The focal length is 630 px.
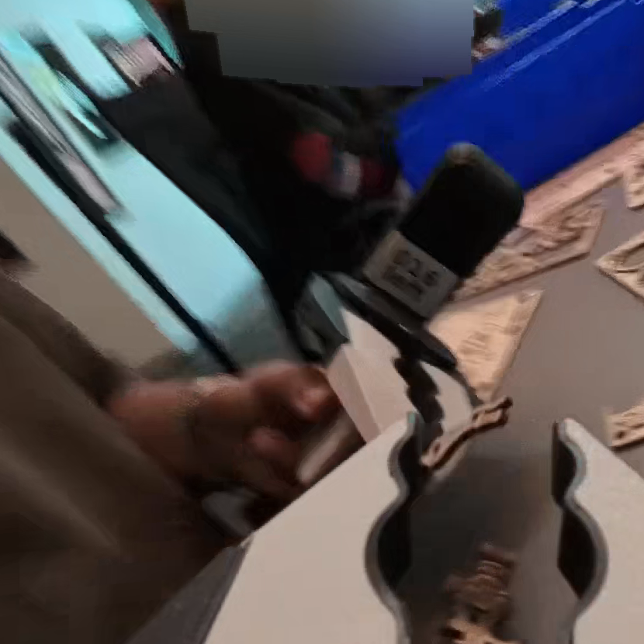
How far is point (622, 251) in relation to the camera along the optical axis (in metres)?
0.418

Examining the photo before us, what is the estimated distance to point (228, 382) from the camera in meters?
0.351

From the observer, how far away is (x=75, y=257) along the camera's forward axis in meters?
4.290

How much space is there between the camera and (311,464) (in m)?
0.243

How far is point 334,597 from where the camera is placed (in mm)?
80

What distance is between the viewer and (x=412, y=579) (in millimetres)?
273

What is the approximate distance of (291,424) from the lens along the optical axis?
0.994 feet

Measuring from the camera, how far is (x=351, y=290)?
29.7cm
